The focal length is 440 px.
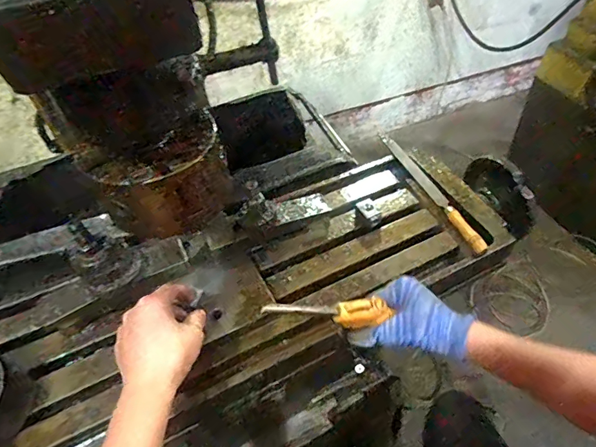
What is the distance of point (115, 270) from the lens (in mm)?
510

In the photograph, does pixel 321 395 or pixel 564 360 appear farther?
pixel 321 395

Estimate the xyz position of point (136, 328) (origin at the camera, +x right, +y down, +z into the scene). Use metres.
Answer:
(-0.141, 0.094, 0.413)

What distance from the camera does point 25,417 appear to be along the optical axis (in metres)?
0.47

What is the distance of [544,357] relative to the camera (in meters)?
0.39

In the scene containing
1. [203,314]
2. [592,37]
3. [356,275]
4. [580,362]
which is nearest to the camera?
[580,362]

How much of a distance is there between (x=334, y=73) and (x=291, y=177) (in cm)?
131.4

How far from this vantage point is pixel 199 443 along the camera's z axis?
21.79 inches

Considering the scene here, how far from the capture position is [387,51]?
6.135 ft

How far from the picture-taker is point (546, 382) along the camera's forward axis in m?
0.39

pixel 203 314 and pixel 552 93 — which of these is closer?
pixel 203 314

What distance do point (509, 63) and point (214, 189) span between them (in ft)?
7.35

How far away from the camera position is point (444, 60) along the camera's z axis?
200.4cm

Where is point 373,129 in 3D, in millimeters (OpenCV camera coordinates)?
(383, -466, 2145)

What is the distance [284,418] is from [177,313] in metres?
0.23

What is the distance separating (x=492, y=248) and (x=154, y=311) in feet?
1.34

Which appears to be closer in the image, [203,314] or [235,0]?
[203,314]

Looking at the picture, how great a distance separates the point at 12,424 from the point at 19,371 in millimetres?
51

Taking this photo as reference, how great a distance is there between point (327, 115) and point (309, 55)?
1.033ft

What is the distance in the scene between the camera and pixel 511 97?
7.906 feet

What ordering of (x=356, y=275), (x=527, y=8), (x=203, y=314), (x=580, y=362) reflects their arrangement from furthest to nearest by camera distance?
(x=527, y=8) → (x=356, y=275) → (x=203, y=314) → (x=580, y=362)

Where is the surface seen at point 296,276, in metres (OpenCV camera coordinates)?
(0.000, 0.067, 0.561)

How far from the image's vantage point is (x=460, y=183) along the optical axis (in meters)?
0.65
